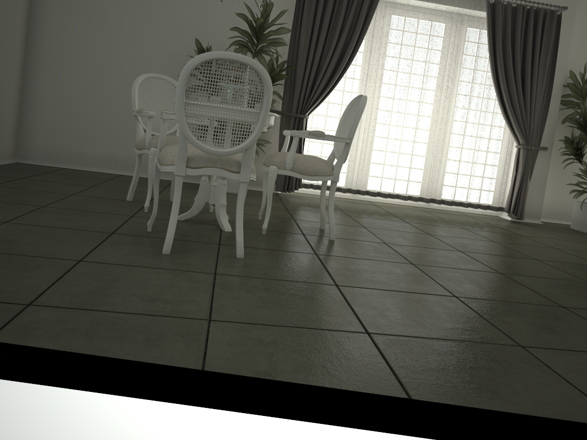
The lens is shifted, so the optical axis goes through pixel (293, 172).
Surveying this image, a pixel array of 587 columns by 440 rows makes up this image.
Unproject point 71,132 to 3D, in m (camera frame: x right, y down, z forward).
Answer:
(-2.52, -0.45, 5.74)

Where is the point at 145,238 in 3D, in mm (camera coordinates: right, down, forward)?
(-848, 381, 2897)

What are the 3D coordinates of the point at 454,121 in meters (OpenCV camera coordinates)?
(1.95, -0.62, 6.15)

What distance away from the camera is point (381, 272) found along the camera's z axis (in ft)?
9.26

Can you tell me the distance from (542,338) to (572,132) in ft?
16.5

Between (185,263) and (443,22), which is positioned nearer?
(185,263)

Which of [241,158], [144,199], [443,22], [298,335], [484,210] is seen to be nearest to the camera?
[298,335]

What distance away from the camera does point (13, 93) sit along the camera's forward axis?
545 cm

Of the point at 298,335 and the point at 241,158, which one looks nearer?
the point at 298,335

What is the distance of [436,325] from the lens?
207cm

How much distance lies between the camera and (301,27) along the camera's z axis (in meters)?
5.70

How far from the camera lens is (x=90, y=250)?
8.20 ft

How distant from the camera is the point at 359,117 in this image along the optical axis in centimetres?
351

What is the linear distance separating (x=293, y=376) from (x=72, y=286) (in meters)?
1.00

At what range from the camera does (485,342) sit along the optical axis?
6.38 ft

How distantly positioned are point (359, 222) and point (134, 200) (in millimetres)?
1966

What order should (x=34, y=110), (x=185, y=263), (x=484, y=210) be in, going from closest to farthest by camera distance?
(x=185, y=263) → (x=34, y=110) → (x=484, y=210)

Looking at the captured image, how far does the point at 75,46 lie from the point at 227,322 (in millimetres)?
4863

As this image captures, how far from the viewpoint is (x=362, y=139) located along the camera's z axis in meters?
6.06

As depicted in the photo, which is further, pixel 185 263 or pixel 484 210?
pixel 484 210

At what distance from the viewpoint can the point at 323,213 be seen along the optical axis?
3943mm

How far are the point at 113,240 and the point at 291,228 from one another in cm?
142

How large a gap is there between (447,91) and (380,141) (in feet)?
3.44
